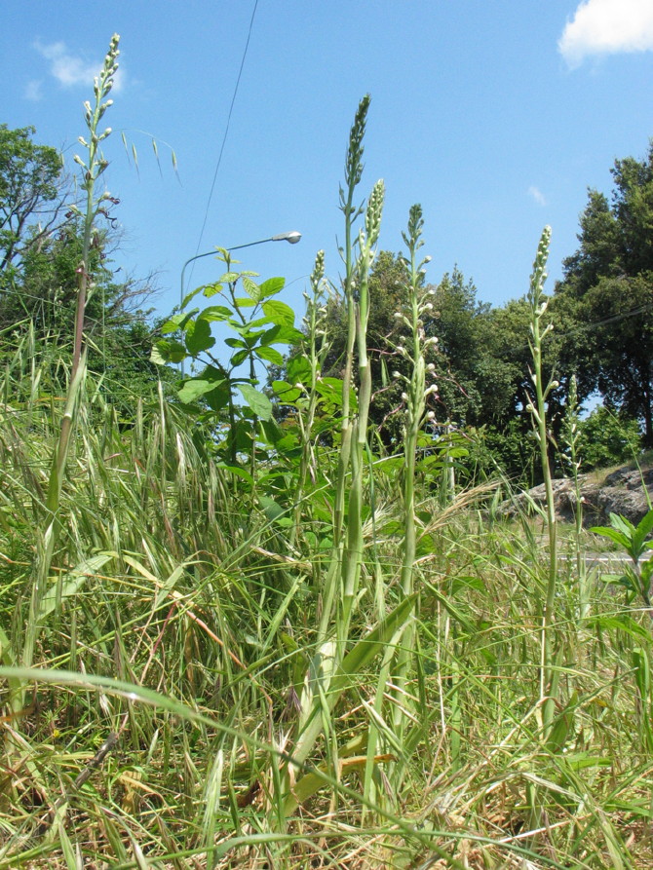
The width across the green leaf at column 348, row 671 works out to 32 mm.
Seen from the camera, of the tall flower spike at column 357, row 143 and the green leaf at column 348, row 671 the further one is the tall flower spike.
Physically, the green leaf at column 348, row 671 is about 180 mm in length.
